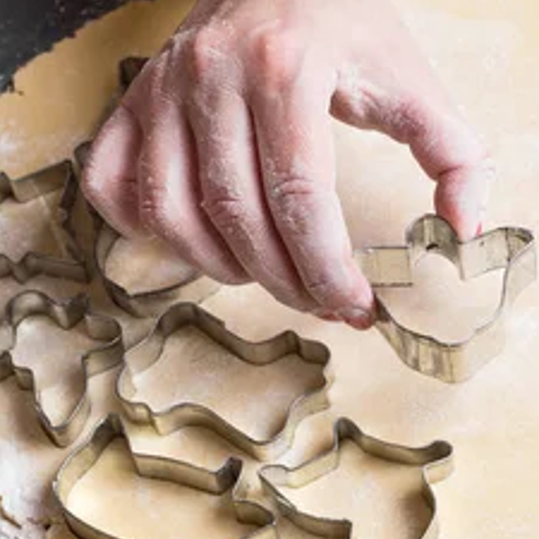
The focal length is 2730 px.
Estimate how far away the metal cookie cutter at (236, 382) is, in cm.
84.2
